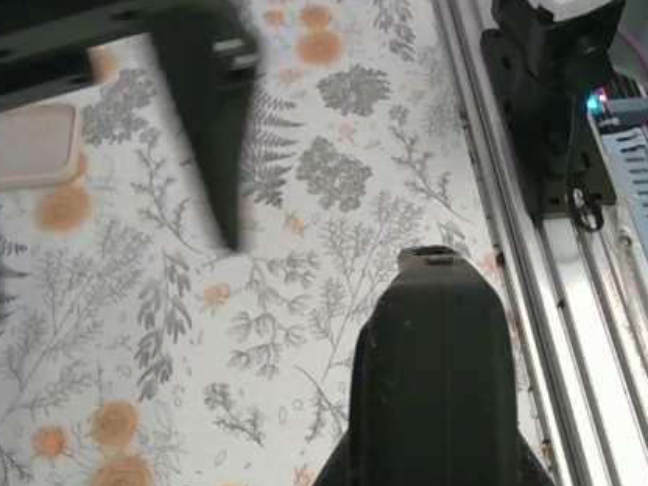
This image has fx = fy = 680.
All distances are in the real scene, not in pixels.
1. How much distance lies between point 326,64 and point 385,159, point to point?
0.12 meters
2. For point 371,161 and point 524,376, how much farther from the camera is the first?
0.09 meters
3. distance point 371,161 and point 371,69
0.10 meters
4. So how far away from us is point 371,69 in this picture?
0.59 meters
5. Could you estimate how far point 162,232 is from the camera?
0.52 meters
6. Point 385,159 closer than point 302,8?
yes
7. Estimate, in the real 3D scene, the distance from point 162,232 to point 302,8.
0.26 meters
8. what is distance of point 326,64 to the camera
0.60 meters
